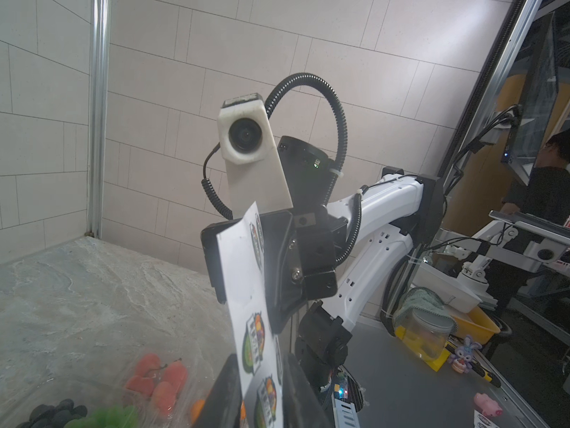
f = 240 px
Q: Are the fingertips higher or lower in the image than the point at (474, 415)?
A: Higher.
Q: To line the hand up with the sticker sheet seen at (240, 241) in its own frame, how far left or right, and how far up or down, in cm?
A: Left 0.8 centimetres, up 4.6 centimetres.
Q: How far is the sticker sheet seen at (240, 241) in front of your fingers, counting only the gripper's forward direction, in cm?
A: 0.8 centimetres.
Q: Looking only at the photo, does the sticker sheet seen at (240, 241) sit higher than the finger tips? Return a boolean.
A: True.
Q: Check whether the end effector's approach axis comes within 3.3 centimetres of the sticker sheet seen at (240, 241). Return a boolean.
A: False
